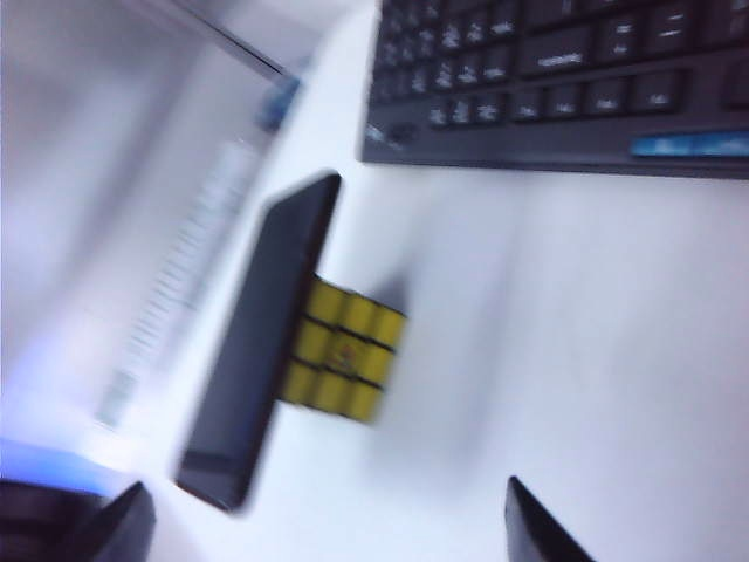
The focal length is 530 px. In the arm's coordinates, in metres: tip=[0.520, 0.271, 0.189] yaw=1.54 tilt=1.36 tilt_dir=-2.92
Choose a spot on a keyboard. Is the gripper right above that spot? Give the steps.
Keyboard: pixel (623, 87)
Where the gripper would land: below the image
Error right in the image: about 0.056 m
Error up in the image: about 0.143 m
Image right, in the arm's axes = (cos(yaw), sin(yaw)) = (cos(1.54), sin(1.54)) = (0.031, 1.000)
Image up, in the arm's axes = (-sin(yaw), cos(yaw)) = (-1.000, 0.031)
Move = error right * image right + error up * image up = 0.056 * (0.031, 1.000) + 0.143 * (-1.000, 0.031) = (-0.141, 0.060) m
Target = tip + move = (0.520, 0.271) + (-0.141, 0.060) = (0.379, 0.331) m
Distance to move = sqrt((-0.141)^2 + 0.060^2) = 0.153 m
Lined up (within 0.02 m)? 0.153 >= 0.02, so no
